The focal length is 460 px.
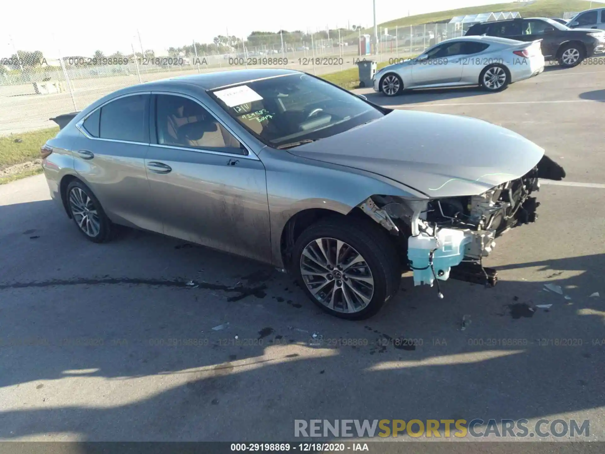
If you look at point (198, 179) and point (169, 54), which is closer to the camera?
point (198, 179)

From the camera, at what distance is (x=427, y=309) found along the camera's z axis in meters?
3.64

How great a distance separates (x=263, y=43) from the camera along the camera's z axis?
28.6 m

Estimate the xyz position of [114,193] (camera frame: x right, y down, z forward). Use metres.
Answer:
(-2.01, -0.36, 4.94)

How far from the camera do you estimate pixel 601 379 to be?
9.12ft

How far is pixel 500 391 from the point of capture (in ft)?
9.12

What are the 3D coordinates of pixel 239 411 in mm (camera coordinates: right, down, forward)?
(-394, 1147, 2867)

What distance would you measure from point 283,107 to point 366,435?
285cm

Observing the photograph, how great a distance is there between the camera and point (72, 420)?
117 inches

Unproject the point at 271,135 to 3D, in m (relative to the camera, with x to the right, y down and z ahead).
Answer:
(-0.26, -0.77, 3.88)

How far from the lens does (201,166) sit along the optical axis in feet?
13.1

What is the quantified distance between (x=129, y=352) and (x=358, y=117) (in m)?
2.90

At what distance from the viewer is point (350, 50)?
3962 cm

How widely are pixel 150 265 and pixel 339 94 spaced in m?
2.72

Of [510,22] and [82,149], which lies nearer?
[82,149]

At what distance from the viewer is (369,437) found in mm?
2609

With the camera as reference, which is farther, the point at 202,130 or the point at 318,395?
the point at 202,130

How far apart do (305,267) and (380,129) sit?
1424mm

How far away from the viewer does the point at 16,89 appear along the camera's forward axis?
1348 inches

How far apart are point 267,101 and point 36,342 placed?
2853mm

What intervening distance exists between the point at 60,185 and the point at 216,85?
270cm

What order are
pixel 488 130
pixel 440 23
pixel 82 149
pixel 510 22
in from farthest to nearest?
pixel 440 23
pixel 510 22
pixel 82 149
pixel 488 130

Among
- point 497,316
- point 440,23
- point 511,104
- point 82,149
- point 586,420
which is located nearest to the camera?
point 586,420
